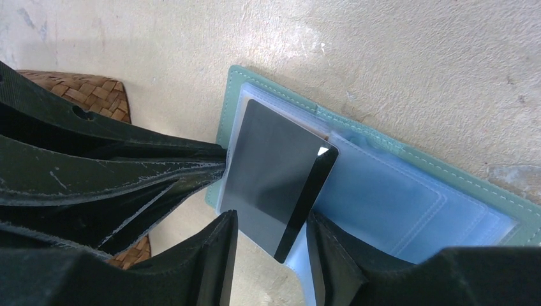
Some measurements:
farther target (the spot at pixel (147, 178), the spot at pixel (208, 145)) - The spot at pixel (208, 145)
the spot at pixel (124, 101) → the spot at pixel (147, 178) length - 146 millimetres
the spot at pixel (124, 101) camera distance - 235 millimetres
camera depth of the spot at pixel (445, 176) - 117 millimetres
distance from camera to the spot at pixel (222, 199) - 183 millimetres
